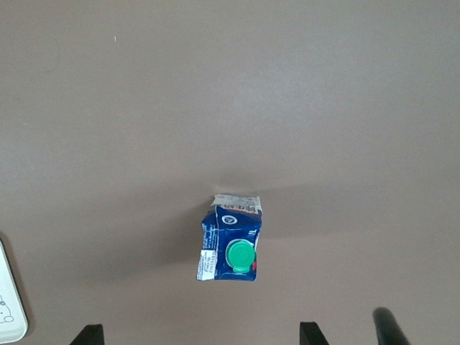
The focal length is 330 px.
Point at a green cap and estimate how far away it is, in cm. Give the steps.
Location: (240, 252)
Edge pixels: (240, 239), (240, 272)
Size in the image = 272 - 239 = 33 px
True size ≈ 3.6 cm
Distance = focal length × true size / size in the image = 330 × 3.6 / 33 = 36.0 cm
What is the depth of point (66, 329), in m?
0.623
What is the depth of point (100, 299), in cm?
60.8
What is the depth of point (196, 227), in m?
0.573
